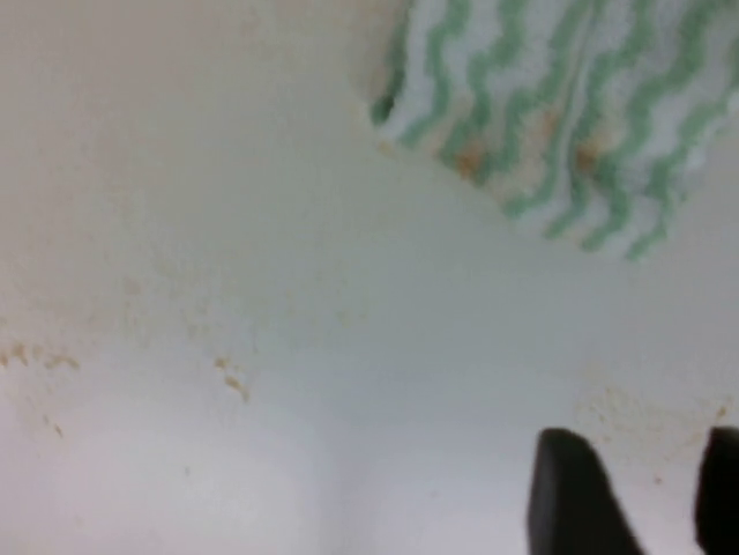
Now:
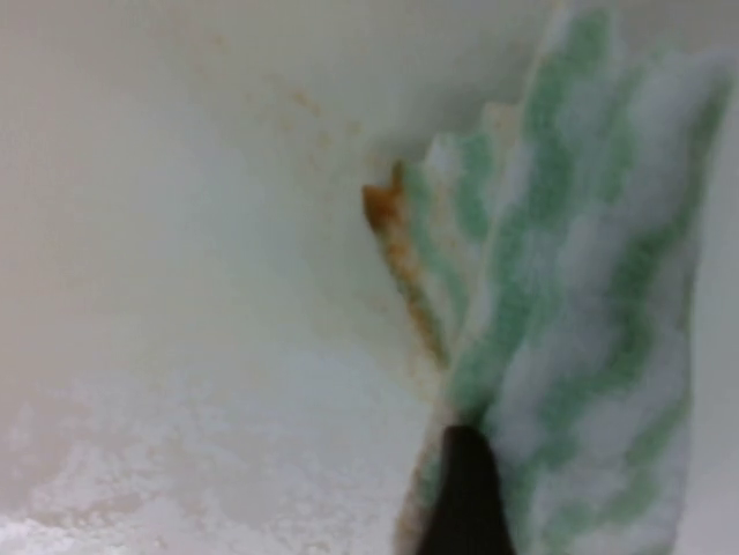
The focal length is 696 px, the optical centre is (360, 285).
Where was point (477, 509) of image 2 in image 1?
on the gripper
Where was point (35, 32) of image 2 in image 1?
out of view
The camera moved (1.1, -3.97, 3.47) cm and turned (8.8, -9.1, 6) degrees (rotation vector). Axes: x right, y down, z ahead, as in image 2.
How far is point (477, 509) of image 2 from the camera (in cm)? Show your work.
Same point in image 1: it moves with the camera, so can't triangulate
Depth ≈ 8.9 cm
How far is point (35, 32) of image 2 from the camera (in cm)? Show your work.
Same point in image 1: out of view, so can't triangulate
Depth ≈ 17.5 cm
